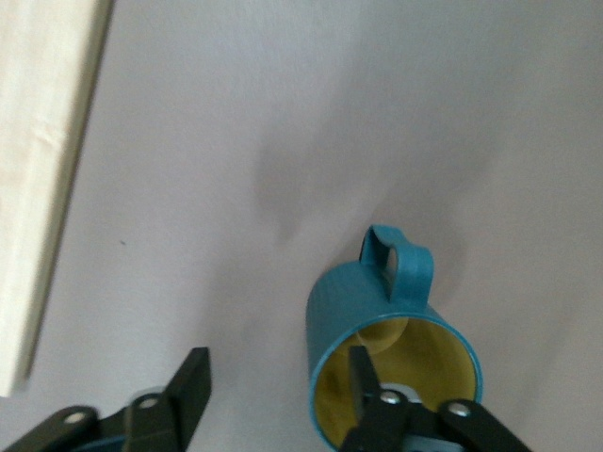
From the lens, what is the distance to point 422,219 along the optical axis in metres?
0.248

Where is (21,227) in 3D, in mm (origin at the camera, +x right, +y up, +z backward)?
(-176, 0, -225)

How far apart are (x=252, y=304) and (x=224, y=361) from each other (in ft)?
0.162

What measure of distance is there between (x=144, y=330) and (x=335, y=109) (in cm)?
20.2

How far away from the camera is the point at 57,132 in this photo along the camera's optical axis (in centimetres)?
21.5

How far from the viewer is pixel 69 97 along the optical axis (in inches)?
8.31

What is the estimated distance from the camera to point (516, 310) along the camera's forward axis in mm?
263

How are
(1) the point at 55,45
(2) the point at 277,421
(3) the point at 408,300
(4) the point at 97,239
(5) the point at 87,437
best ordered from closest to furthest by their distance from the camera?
(5) the point at 87,437 → (3) the point at 408,300 → (1) the point at 55,45 → (4) the point at 97,239 → (2) the point at 277,421

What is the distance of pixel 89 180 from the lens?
0.236 meters

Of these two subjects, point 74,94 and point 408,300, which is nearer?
point 408,300

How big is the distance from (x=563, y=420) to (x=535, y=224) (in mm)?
162

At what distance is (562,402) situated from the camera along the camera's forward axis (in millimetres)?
279

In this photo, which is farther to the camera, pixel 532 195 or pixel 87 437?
pixel 532 195

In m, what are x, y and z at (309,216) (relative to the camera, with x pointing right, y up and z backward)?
(0.004, 0.008, -0.245)

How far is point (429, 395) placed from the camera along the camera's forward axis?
19.3 centimetres

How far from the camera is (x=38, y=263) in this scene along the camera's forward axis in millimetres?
232

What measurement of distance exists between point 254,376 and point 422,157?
0.642ft

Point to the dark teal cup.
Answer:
(392, 343)
